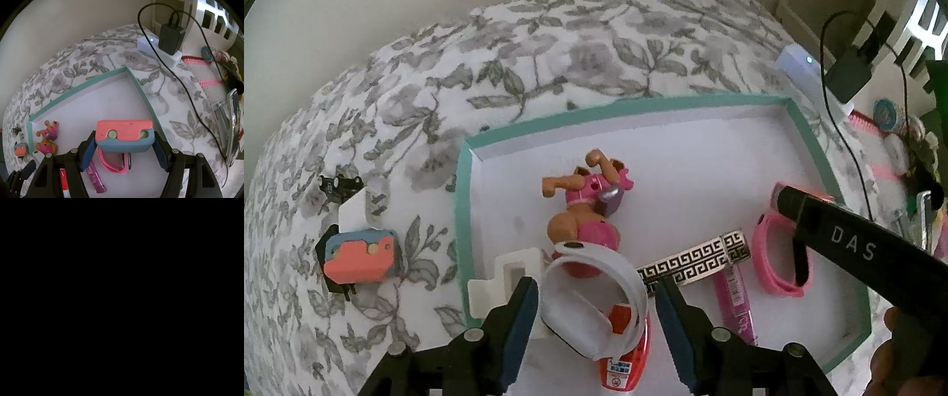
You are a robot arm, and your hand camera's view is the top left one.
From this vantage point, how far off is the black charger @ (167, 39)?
around 5.3 inches
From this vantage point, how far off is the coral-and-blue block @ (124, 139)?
around 3.7 inches
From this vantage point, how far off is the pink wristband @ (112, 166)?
around 4.8 inches
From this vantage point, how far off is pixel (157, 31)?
around 12.6 inches
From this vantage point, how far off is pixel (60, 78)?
around 8.3 inches
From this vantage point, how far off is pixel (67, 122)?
around 6.5 inches
